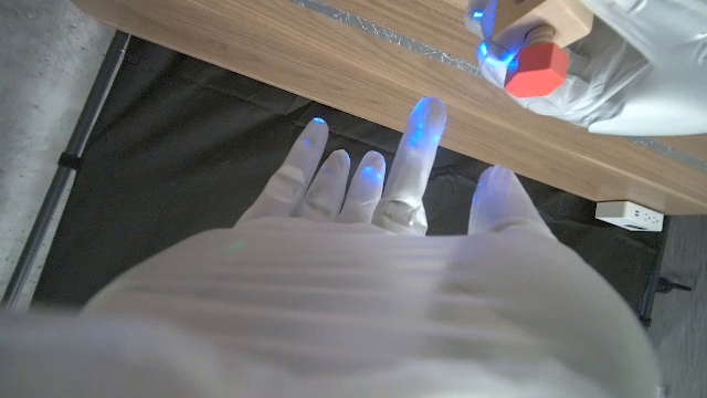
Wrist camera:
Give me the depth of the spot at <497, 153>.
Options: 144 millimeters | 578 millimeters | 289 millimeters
578 millimeters

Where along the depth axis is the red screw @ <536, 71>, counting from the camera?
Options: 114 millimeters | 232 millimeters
114 millimeters

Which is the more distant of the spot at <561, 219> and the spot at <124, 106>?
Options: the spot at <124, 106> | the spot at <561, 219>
the spot at <561, 219>

